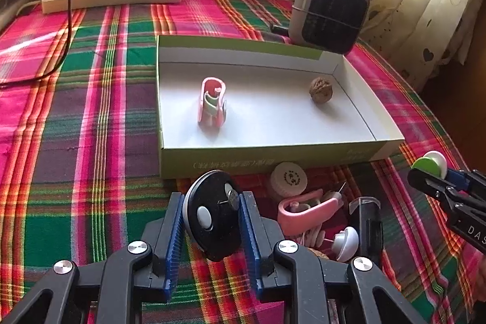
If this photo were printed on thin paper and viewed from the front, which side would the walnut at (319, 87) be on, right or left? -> right
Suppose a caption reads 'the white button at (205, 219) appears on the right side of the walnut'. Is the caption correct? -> no
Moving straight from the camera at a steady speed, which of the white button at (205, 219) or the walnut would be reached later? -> the walnut
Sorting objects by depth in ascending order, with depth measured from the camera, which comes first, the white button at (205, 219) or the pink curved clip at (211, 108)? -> the white button
